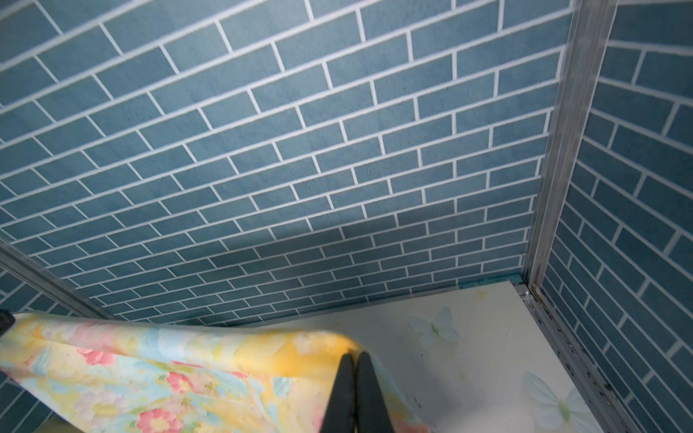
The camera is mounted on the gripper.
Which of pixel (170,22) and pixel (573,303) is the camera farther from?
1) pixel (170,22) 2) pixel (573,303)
2
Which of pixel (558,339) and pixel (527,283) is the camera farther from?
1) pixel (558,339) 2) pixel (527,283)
2
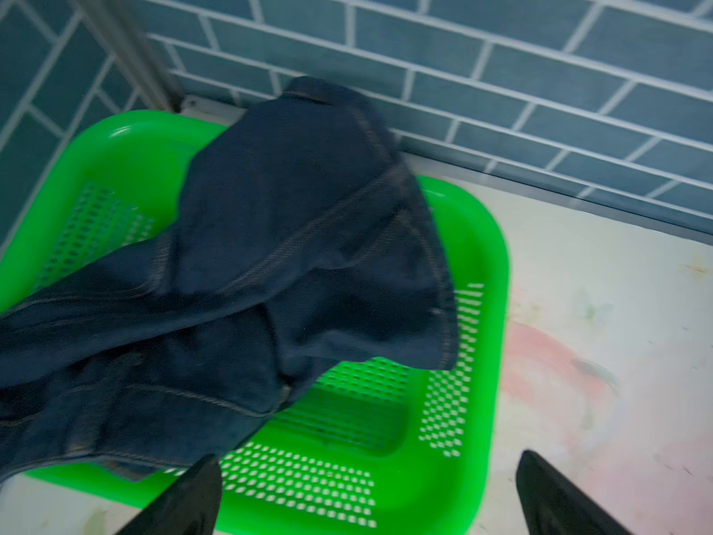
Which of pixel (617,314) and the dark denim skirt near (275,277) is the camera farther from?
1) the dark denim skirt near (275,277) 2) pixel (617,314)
2
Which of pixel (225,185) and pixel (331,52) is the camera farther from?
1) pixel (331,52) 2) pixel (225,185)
1
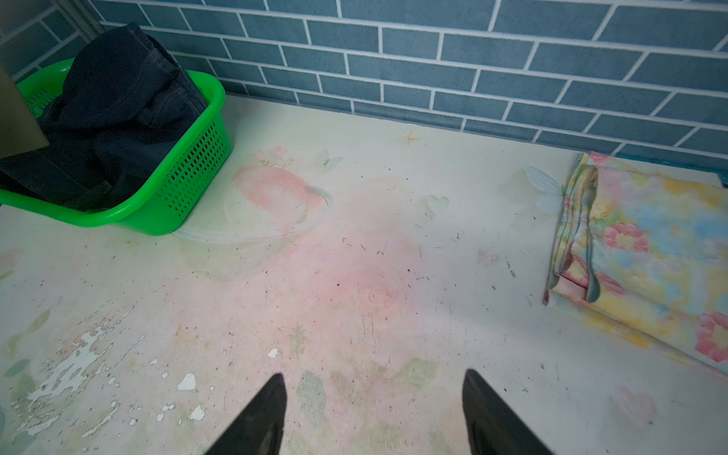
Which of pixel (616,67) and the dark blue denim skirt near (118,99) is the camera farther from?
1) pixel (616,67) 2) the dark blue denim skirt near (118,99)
2
